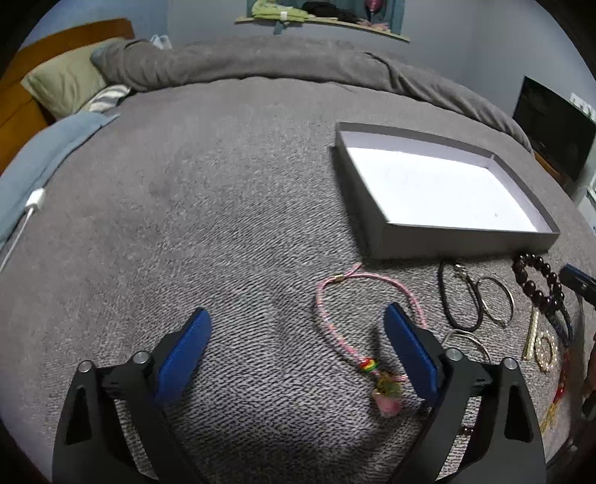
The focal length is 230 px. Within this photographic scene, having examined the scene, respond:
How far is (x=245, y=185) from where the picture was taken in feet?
0.691

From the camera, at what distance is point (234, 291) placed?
0.457 ft

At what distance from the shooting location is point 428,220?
0.628 ft

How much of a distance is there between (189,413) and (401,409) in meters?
0.109

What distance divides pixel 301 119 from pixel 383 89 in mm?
440

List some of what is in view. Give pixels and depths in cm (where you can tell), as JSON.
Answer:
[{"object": "pink bracelet", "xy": [337, 328]}, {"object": "bed", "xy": [231, 208], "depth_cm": 19.0}]

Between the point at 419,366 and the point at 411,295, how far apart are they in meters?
0.078

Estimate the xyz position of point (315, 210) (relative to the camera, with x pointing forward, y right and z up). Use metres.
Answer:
(0.193, 0.015, 0.030)

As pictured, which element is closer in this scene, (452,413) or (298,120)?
(452,413)

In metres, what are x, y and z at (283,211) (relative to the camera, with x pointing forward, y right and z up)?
(0.190, -0.012, 0.028)

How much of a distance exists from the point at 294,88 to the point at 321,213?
0.465 m

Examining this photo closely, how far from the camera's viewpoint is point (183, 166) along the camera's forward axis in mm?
233

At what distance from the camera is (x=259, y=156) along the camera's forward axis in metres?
0.247

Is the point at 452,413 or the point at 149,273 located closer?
the point at 452,413

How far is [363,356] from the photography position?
0.112 meters

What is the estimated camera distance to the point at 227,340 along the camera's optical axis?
115 mm

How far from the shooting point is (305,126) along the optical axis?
1.019 feet

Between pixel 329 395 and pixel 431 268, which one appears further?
pixel 431 268
